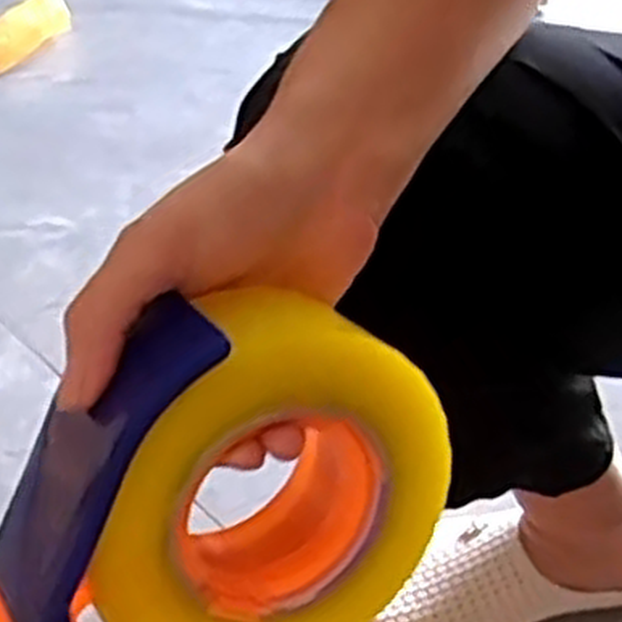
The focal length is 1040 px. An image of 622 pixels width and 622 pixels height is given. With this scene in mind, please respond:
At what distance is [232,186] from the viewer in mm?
328

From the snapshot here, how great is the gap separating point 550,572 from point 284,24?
74.4 centimetres

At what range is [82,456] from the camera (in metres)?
0.314

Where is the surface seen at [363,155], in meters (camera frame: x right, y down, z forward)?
(0.017, -0.050, 0.343)

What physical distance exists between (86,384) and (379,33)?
152 mm

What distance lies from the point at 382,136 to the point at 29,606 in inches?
7.45

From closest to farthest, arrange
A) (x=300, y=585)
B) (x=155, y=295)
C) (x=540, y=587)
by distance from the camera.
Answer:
1. (x=155, y=295)
2. (x=300, y=585)
3. (x=540, y=587)

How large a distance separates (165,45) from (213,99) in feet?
0.500

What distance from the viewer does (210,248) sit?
1.060ft

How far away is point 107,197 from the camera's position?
38.00 inches

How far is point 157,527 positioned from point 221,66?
0.861m

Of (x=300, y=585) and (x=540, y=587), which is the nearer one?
(x=300, y=585)

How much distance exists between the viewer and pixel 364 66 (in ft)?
1.144

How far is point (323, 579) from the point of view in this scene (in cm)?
35.7

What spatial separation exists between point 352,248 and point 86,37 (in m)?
0.899

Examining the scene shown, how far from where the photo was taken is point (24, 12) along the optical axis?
3.698 feet

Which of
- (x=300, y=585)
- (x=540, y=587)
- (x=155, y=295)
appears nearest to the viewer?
(x=155, y=295)

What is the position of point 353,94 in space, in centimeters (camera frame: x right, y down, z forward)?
(1.4, -7.0, 34.5)

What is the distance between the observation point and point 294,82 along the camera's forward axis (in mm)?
347

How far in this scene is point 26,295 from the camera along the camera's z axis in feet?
2.904

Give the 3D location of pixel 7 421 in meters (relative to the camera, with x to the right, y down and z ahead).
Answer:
(-0.236, 0.086, 0.800)

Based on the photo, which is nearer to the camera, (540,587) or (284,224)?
(284,224)
